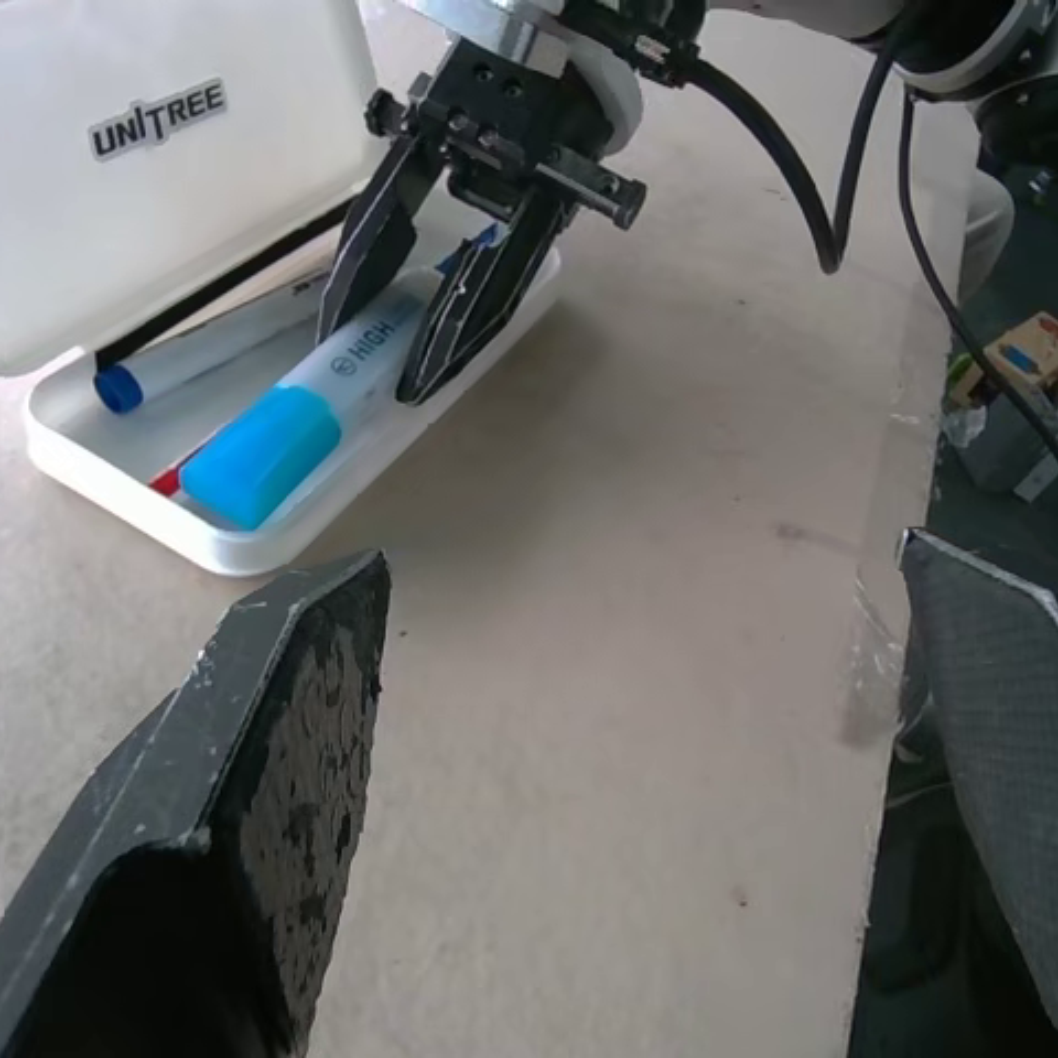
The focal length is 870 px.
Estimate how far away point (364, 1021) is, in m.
0.164
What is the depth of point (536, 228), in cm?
26.6
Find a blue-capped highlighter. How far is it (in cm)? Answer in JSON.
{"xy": [256, 461], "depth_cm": 22.8}
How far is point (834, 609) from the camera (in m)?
0.267
